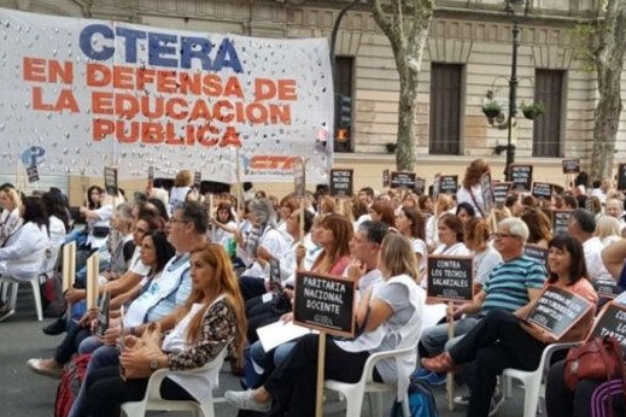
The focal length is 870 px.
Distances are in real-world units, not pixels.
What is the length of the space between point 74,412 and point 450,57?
24.9m

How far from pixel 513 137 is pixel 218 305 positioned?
25518 millimetres

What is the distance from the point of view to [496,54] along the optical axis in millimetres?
29386

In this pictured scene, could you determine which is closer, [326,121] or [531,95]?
[326,121]

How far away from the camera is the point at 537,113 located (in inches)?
1028

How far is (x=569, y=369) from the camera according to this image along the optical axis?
5.19 metres

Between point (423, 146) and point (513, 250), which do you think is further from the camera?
point (423, 146)

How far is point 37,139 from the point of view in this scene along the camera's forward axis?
12416 millimetres

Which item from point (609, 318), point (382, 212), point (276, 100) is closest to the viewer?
point (609, 318)

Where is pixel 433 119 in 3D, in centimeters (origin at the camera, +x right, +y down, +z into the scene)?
(403, -296, 2914)

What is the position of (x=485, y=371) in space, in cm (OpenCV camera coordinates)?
(117, 111, 592)

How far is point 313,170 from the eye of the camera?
50.8ft

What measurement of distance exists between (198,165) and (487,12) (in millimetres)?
17576

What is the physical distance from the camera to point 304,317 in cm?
554

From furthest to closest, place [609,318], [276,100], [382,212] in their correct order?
[276,100]
[382,212]
[609,318]

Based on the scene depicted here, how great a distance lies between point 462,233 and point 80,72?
6995 millimetres

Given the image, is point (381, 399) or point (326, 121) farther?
point (326, 121)

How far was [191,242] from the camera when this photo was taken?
20.1ft

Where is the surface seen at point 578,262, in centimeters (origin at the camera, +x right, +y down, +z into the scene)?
(182, 37, 598)

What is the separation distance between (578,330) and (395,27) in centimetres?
1853

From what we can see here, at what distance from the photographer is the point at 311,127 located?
592 inches

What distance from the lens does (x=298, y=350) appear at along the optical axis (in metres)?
5.63

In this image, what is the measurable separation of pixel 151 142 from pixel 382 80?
15.7m
